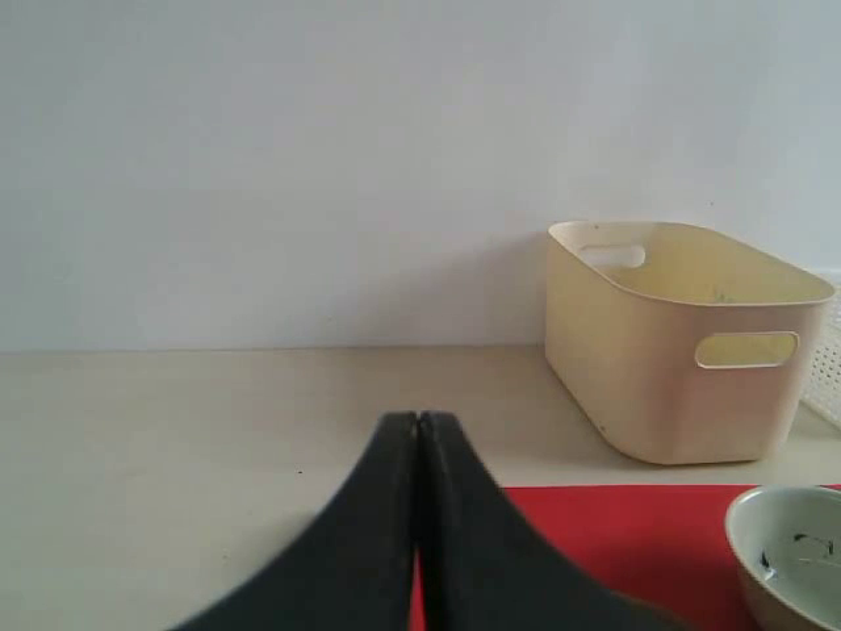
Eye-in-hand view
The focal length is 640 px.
How wide must the gripper open to fit around the cream bin? Tell me briefly.
I'd put it at 244 mm.

